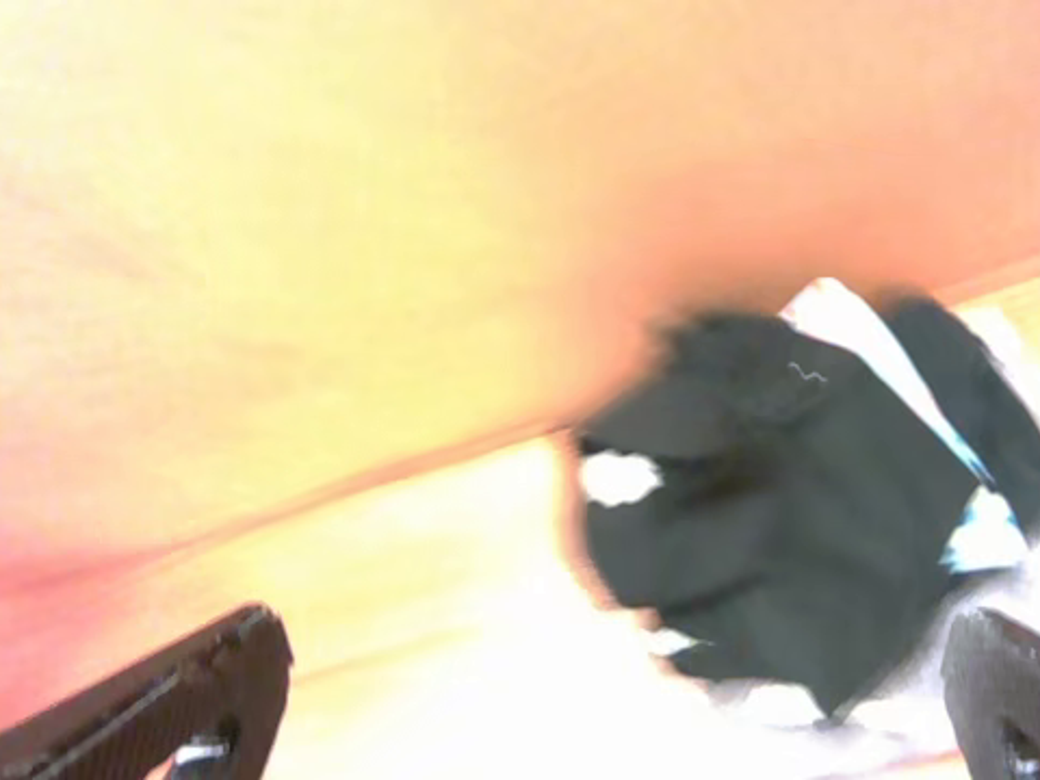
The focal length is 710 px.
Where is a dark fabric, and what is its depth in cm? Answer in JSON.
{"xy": [778, 551], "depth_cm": 40.1}
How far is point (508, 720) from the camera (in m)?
0.534
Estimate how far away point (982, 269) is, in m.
0.605
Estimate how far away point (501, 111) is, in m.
0.388
